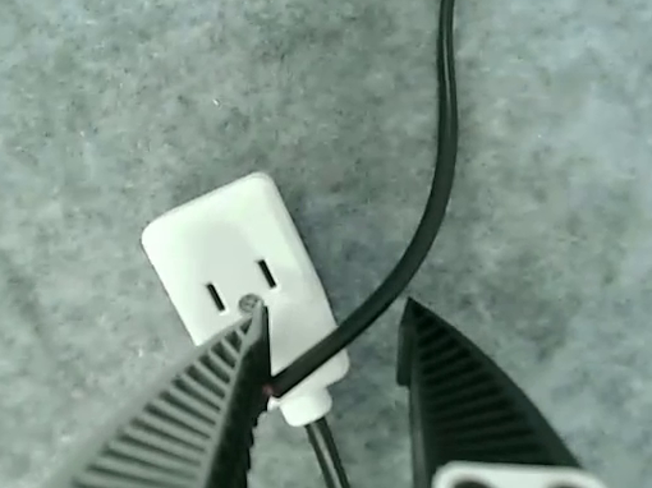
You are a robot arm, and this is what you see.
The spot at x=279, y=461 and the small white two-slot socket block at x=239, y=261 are 0.054 meters apart.
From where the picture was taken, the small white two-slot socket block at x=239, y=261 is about 0.131 meters away.
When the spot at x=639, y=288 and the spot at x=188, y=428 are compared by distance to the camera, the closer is the spot at x=188, y=428.
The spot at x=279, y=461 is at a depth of 0.147 meters.
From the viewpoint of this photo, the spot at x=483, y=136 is 0.144 meters away.
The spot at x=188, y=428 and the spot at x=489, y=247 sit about 0.088 meters from each other.
